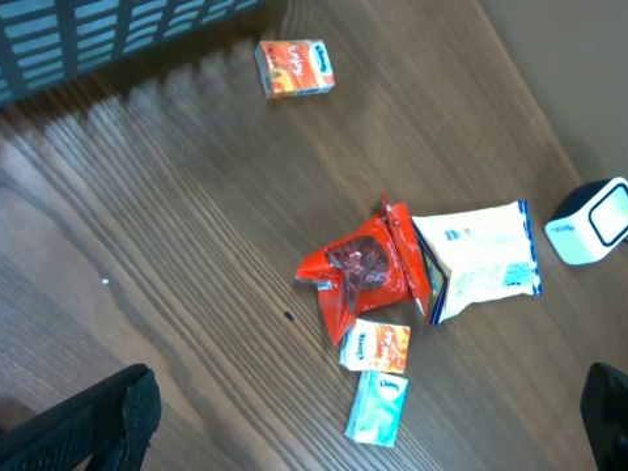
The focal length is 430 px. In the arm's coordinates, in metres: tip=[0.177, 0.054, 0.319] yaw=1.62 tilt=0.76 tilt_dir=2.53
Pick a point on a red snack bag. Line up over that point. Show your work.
Red snack bag: pixel (365, 270)
Going straight down, the gripper lands at: (182, 309)
Offset right in the picture ≈ 0.166 m
Offset up in the picture ≈ 0.039 m
Picture right, in the arm's axes = (cos(yaw), sin(yaw)) = (cos(1.62), sin(1.62)) = (-0.049, 0.999)
Picture up, in the arm's axes = (-sin(yaw), cos(yaw)) = (-0.999, -0.049)
Move = offset right × picture right + offset up × picture up = 0.166 × (-0.049, 0.999) + 0.039 × (-0.999, -0.049) = (-0.047, 0.164) m
Goal = tip + move = (0.177, 0.054) + (-0.047, 0.164) = (0.130, 0.218) m
Distance to move = √((-0.047)² + 0.164²) = 0.171 m
Already lined up (within 0.02 m)? 0.171 ≥ 0.02, so no
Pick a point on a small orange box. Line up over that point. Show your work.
Small orange box: pixel (293, 60)
Going straight down, the gripper lands at: (182, 309)
Offset right in the picture ≈ 0.088 m
Offset up in the picture ≈ 0.252 m
Picture right, in the arm's axes = (cos(yaw), sin(yaw)) = (cos(1.62), sin(1.62)) = (-0.049, 0.999)
Picture up, in the arm's axes = (-sin(yaw), cos(yaw)) = (-0.999, -0.049)
Move = offset right × picture right + offset up × picture up = 0.088 × (-0.049, 0.999) + 0.252 × (-0.999, -0.049) = (-0.256, 0.076) m
Goal = tip + move = (0.177, 0.054) + (-0.256, 0.076) = (-0.079, 0.130) m
Distance to move = √((-0.256)² + 0.076²) = 0.267 m
Already lined up (within 0.02 m)? 0.267 ≥ 0.02, so no
